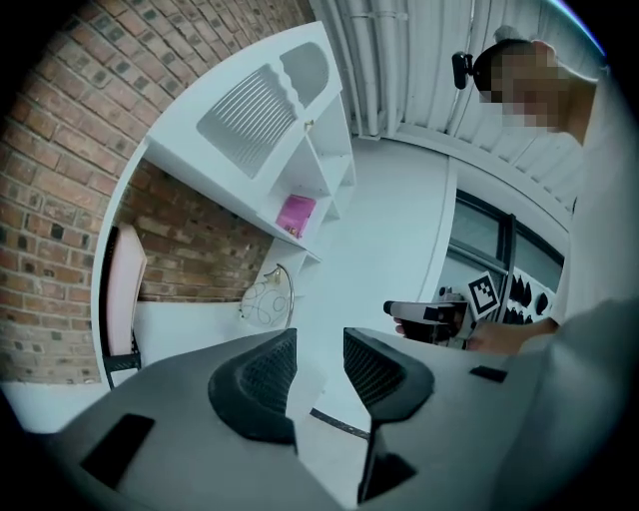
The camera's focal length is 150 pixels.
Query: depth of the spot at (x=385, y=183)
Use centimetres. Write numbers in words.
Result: One hundred twenty-three centimetres
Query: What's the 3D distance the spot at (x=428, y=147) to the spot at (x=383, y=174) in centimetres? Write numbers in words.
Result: Sixty-five centimetres
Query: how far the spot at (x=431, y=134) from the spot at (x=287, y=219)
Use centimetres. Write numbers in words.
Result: One hundred seventy-six centimetres
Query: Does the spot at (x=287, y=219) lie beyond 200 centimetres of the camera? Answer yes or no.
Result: No
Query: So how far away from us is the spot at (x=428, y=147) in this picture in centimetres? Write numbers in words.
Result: One hundred sixteen centimetres
